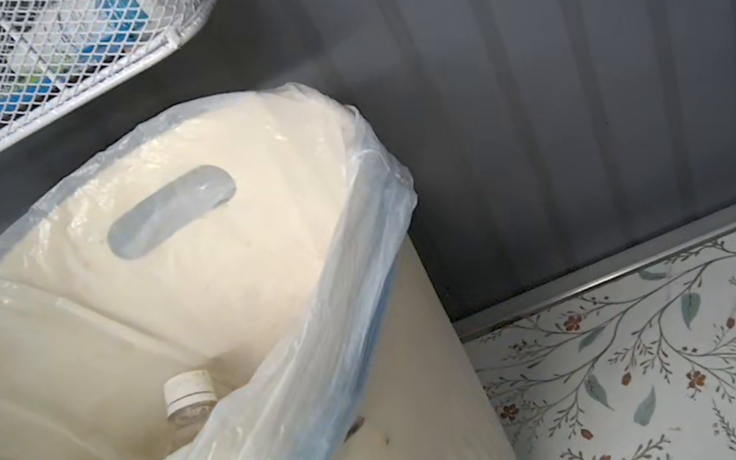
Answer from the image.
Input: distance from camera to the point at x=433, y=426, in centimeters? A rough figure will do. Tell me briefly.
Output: Seen from the camera, the point at x=433, y=426 lies at a depth of 25 cm.
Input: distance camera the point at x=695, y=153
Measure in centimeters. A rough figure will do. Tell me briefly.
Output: From the lens, the point at x=695, y=153 is about 48 cm away.
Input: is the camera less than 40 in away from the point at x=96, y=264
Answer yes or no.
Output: Yes
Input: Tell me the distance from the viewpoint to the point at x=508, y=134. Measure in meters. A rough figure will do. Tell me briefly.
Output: From the lens, the point at x=508, y=134 is about 0.47 m away.
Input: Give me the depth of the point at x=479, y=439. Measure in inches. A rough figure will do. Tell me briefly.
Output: The camera sees the point at x=479, y=439 at a depth of 12 in.
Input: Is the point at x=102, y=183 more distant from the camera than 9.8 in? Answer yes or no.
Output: Yes
